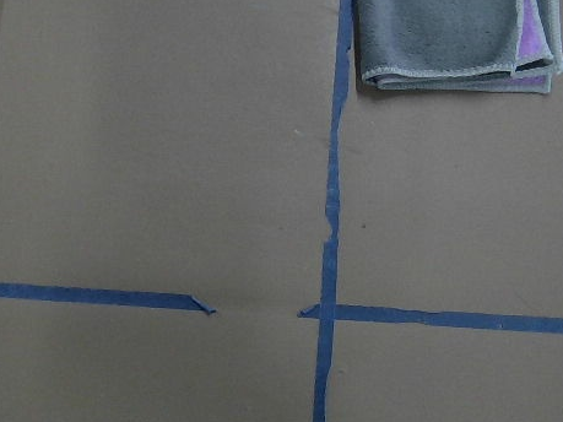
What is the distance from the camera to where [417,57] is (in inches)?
14.64

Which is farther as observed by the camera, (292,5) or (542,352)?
(292,5)

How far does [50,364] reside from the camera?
0.373m

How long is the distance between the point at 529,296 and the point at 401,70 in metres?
0.169

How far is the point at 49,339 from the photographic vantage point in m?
0.374

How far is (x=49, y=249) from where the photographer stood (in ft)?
1.248

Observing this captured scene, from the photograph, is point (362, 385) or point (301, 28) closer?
point (362, 385)

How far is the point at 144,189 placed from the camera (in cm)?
38.3

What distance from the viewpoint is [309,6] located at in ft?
1.286

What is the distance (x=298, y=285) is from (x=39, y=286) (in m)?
0.171

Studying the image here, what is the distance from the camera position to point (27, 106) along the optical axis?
0.391 metres

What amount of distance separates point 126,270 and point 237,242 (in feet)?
0.247

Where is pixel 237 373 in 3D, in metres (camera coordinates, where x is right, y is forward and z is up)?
(-0.029, 0.369, -0.105)

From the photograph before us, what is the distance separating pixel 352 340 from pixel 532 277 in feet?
0.410

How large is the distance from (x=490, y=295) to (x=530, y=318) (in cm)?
3.0

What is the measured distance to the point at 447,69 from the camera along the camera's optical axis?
0.371 m

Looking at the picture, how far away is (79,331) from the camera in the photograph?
37.4 cm

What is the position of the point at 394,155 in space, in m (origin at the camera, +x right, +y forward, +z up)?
(0.076, 0.380, 0.038)

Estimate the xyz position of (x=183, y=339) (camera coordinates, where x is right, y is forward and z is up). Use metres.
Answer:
(-0.064, 0.372, -0.084)

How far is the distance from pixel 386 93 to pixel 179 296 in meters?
0.194
